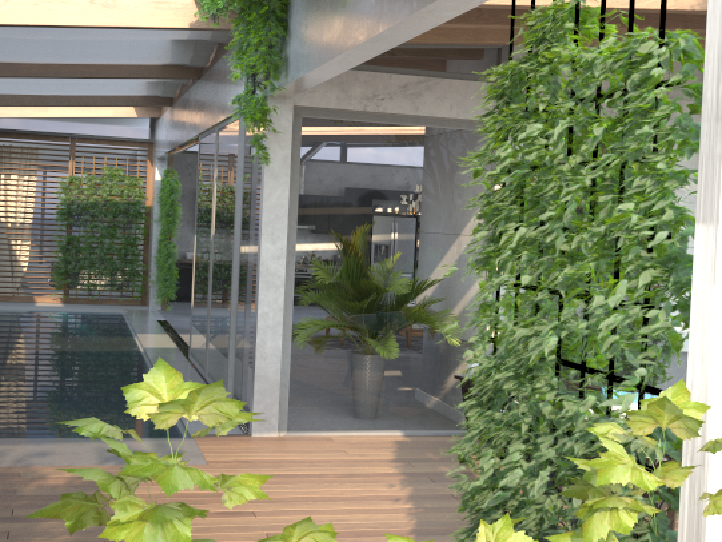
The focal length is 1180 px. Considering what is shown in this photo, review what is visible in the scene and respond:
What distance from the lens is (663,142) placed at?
10.6ft

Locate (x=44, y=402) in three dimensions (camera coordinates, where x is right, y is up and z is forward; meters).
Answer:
(-2.95, -1.23, 11.31)

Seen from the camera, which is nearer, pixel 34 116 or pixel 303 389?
pixel 303 389

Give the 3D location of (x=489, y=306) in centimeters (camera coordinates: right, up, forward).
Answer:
(50, -14, 455)

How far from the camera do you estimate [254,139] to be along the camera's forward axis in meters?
9.08

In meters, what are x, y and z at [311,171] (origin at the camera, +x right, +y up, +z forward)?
(-0.39, 0.80, 9.59)

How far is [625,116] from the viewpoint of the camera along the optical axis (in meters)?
3.33

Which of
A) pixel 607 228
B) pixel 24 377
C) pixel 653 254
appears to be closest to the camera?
pixel 653 254

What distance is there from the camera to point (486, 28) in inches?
366

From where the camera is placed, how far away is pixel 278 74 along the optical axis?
28.1 ft

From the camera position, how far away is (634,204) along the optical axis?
325 cm

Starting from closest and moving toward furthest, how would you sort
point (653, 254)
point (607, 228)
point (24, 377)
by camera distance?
point (653, 254), point (607, 228), point (24, 377)

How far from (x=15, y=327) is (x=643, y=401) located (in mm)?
16696

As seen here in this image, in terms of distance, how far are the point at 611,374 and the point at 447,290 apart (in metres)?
6.43

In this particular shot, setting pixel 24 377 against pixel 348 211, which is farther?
pixel 24 377

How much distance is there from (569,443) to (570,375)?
212mm

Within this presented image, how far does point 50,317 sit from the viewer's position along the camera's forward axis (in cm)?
2005

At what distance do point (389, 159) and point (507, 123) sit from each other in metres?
5.61

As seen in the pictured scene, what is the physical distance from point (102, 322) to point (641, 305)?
17.1 meters

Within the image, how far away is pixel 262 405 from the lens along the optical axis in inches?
375

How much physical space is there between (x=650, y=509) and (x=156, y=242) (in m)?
20.0

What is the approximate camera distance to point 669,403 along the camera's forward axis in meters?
2.17

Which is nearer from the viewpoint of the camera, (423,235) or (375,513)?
(375,513)
